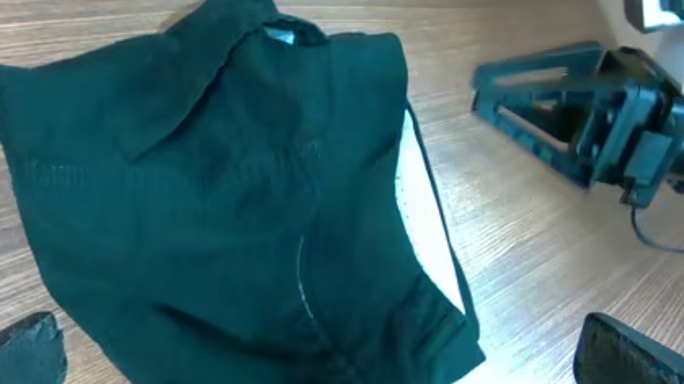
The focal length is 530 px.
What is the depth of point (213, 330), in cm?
33.0
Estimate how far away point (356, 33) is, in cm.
44.2
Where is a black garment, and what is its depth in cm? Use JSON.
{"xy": [201, 139], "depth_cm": 35.4}
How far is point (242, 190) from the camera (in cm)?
35.6
